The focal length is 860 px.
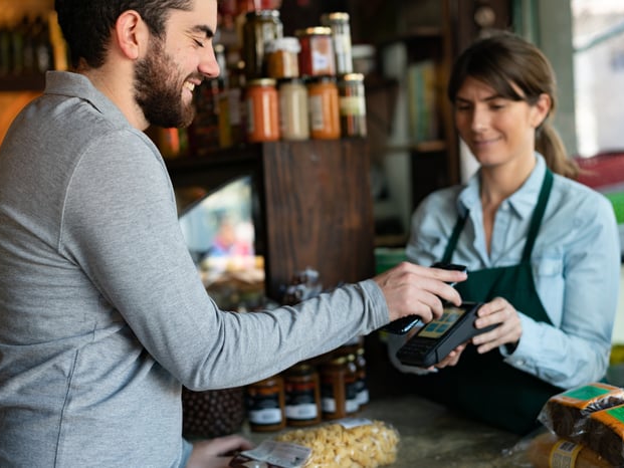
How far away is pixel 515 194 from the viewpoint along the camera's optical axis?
2040 millimetres

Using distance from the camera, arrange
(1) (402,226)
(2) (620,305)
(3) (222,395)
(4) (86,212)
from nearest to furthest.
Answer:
(4) (86,212) → (3) (222,395) → (2) (620,305) → (1) (402,226)

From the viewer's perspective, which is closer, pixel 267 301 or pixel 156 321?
pixel 156 321

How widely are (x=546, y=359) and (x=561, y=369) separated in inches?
2.1

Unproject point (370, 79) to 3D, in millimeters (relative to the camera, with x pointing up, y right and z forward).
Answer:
(836, 316, 4667)

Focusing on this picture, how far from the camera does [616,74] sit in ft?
11.5

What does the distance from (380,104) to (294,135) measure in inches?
107

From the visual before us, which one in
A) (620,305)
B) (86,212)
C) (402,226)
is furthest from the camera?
(402,226)

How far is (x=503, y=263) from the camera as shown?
2.02 meters

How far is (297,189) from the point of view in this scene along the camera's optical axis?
224 cm

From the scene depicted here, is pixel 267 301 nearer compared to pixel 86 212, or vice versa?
pixel 86 212

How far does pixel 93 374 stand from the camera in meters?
1.32

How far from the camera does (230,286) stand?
257 cm

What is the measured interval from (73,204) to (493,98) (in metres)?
1.16

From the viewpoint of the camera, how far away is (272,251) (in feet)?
7.26

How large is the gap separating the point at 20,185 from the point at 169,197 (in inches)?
8.7

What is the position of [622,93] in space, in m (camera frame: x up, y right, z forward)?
(0.57, 1.27, 3.52)

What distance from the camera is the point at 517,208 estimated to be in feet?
6.66

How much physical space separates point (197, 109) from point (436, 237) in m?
0.91

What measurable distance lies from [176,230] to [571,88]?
2.76 meters

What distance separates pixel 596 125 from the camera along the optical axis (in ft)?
11.9

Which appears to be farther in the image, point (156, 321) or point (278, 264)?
point (278, 264)

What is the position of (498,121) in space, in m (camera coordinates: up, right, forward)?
(0.27, 0.44, 2.05)
